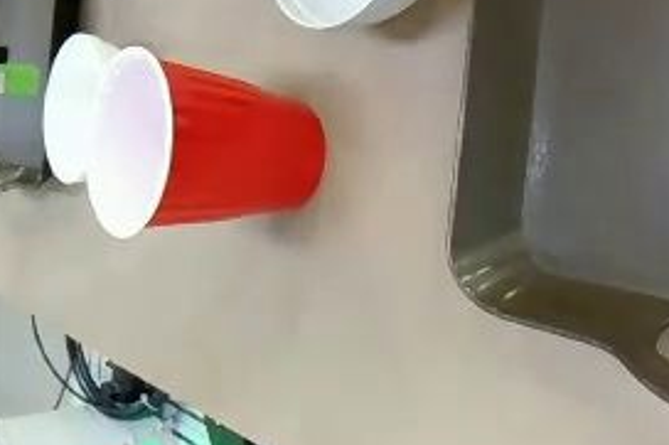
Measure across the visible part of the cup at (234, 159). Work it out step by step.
Physical span ≈ 12.6 cm
Endpoints: (94, 136), (319, 174)
Apparent span = √((319 - 94)² + (174 - 136)²) = 228 px
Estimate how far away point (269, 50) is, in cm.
52.2
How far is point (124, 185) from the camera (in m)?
0.459
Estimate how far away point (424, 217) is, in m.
0.427
